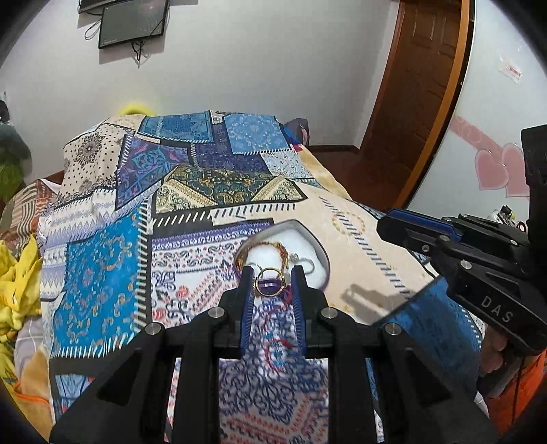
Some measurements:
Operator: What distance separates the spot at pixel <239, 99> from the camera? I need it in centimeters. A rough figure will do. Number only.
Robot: 126
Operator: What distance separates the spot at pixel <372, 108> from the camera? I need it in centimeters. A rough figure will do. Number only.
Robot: 173
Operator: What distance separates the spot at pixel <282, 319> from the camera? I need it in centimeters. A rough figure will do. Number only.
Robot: 20
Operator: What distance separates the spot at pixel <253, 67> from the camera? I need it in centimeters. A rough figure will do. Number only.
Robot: 112
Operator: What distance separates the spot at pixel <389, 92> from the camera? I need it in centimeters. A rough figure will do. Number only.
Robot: 149
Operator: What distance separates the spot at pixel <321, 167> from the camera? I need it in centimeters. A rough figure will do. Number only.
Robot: 66
